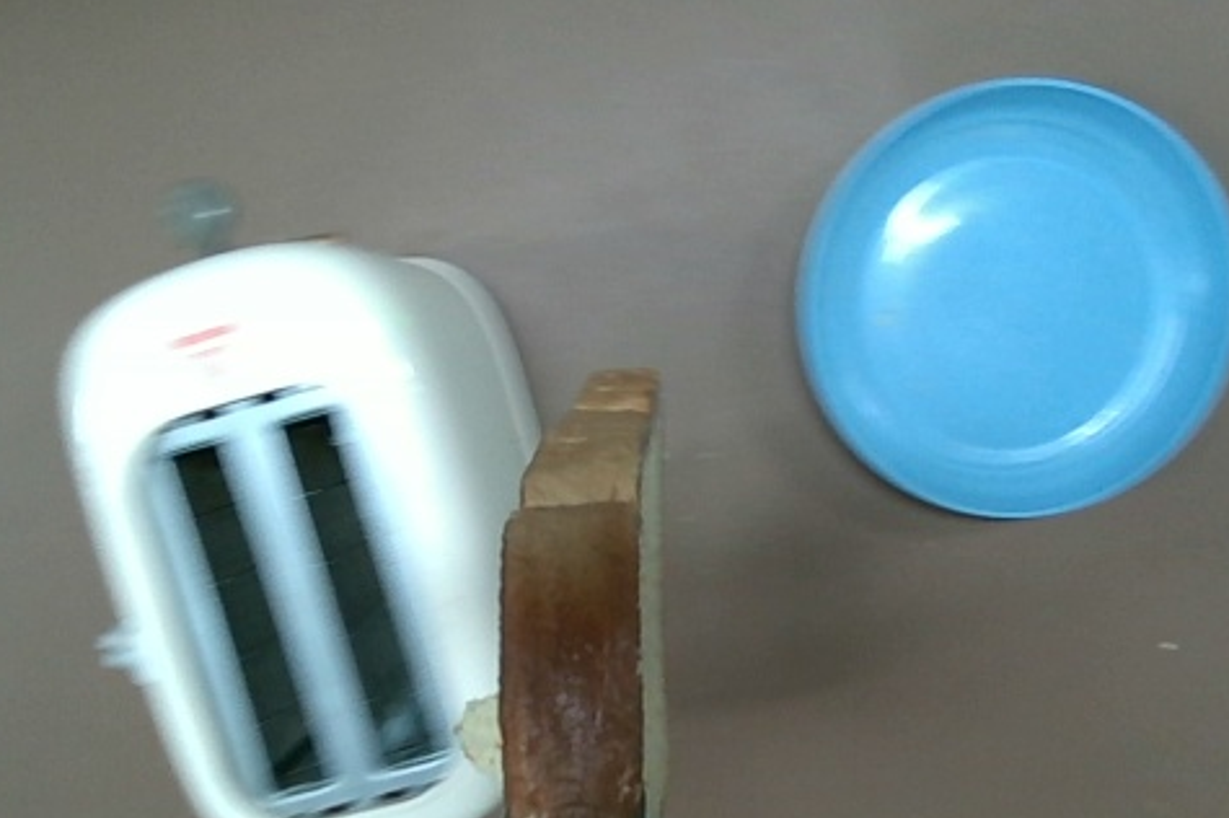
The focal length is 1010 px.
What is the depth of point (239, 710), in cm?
35.2
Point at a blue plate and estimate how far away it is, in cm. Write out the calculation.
Location: (1023, 296)
Endpoints: (991, 84), (1052, 510)
Span in pixels = √((1052 - 991)² + (510 - 84)²) = 430 px
True span ≈ 19.7 cm
Depth = focal length × true span / span in pixels = 1010 × 19.7 / 430 = 46.3 cm
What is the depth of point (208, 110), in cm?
48.3
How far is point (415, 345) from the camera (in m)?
0.344
